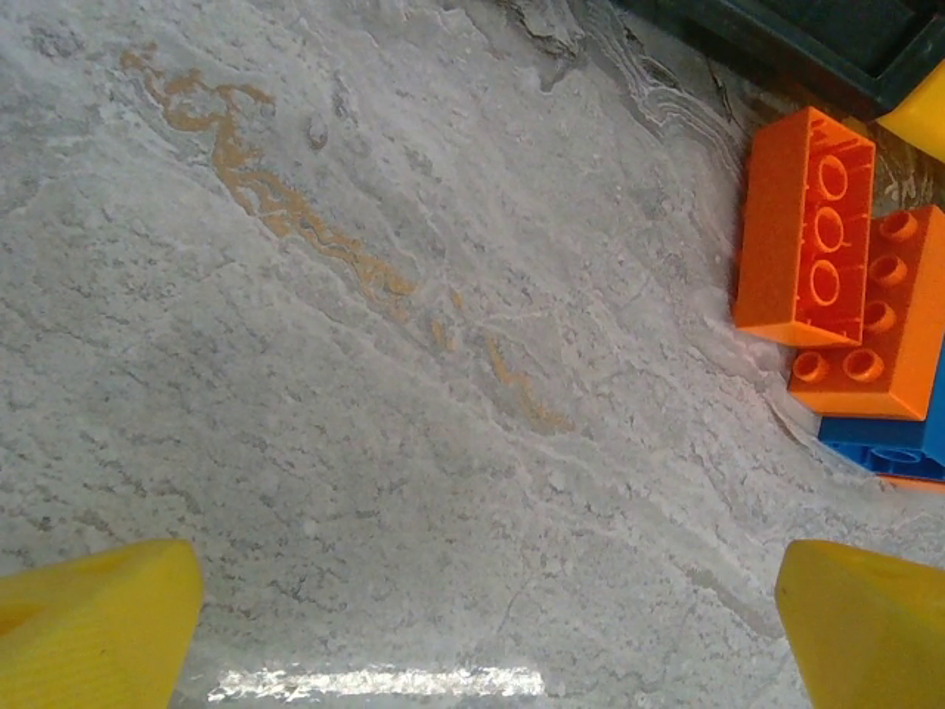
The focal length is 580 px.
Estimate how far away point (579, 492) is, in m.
0.150
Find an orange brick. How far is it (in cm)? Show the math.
Location: (802, 273)
Edges: (796, 345), (813, 109)
Apparent size = √((813 - 796)² + (345 - 109)²) = 237 px
Actual size ≈ 6.7 cm
Distance from the camera = focal length · actual size / apparent size = 580 · 6.7 / 237 = 16.4 cm
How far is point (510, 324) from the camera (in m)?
0.143
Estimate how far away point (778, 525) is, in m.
0.182
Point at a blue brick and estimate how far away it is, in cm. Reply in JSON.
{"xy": [907, 449], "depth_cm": 17.1}
